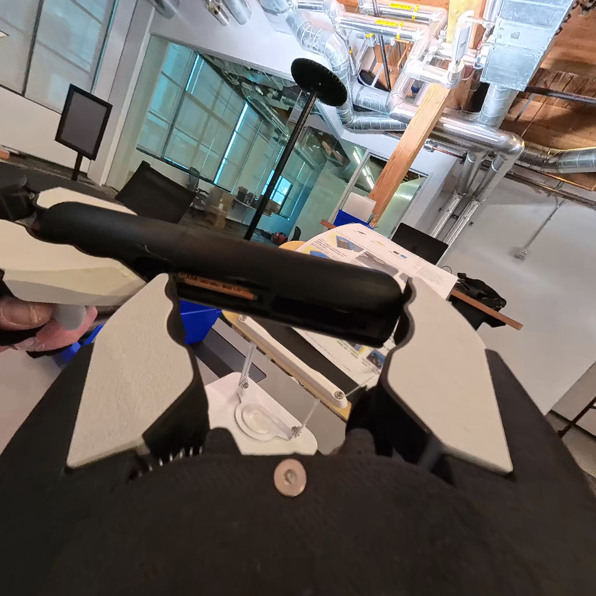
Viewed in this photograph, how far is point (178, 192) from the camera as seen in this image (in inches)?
52.43

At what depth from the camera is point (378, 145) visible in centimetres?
385.9

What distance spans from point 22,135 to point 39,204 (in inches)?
214.37

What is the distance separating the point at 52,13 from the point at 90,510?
5762mm

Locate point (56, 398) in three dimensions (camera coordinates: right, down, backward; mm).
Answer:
(-59, 25, -66)

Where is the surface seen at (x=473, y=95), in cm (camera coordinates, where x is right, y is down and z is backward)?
(190.1, -220.4, -291.8)

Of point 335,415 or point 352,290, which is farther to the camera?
point 335,415

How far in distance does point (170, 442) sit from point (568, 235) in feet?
16.58

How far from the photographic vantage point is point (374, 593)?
0.04 meters

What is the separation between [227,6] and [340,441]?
4.49 metres

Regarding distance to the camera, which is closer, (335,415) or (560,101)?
(335,415)

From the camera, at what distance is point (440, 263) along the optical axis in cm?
413.6

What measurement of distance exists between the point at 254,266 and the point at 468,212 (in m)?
4.57

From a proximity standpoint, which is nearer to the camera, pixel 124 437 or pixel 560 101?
pixel 124 437

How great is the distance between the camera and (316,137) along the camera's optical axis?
4.64m

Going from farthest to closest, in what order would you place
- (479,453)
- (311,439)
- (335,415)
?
1. (335,415)
2. (311,439)
3. (479,453)

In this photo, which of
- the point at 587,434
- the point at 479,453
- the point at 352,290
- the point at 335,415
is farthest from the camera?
the point at 587,434

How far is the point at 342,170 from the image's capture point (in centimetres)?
432.7

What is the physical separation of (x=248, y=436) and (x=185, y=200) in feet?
3.96

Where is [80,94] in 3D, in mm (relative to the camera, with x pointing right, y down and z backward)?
(-1164, -1088, -1372)

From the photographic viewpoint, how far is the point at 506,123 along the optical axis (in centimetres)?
308.7

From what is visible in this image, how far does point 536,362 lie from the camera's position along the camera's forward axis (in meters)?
3.78

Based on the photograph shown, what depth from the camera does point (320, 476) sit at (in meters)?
0.05
